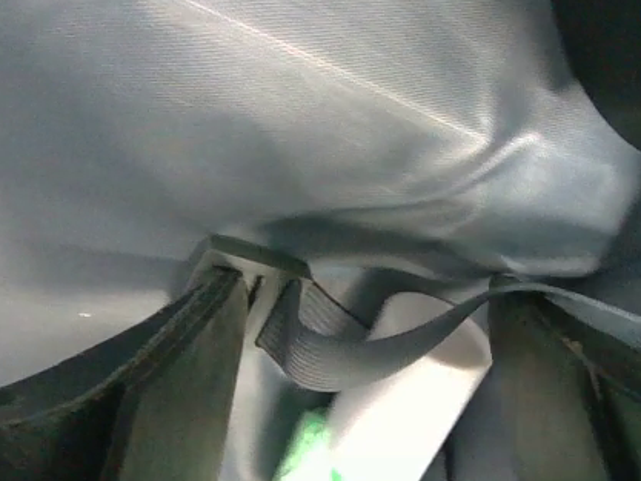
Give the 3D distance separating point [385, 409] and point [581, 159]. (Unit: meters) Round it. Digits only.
0.07
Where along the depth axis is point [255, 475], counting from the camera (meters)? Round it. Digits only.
0.18
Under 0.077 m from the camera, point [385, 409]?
No
